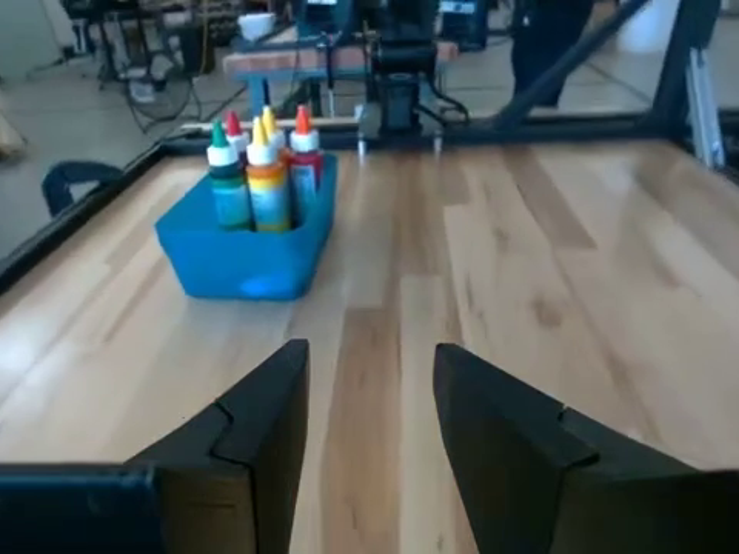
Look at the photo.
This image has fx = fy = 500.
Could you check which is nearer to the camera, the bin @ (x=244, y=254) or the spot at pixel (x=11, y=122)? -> bin @ (x=244, y=254)
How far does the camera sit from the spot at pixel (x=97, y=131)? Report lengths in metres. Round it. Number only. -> 3.77
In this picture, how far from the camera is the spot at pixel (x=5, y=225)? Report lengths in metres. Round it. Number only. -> 2.57
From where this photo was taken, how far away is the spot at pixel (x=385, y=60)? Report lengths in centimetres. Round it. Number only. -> 62
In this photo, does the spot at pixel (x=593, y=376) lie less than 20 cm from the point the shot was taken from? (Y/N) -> N
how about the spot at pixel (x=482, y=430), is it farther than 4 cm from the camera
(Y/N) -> Y
